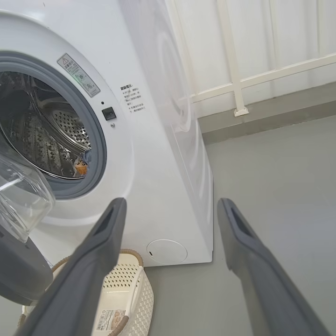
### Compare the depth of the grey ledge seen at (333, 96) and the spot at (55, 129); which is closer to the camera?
spot at (55, 129)

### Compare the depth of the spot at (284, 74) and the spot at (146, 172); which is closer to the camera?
spot at (146, 172)

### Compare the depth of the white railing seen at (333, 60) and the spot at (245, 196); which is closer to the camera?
spot at (245, 196)

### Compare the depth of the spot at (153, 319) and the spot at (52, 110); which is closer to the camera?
spot at (153, 319)

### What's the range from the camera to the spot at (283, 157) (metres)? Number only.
0.856

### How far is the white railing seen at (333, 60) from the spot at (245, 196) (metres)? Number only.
0.746

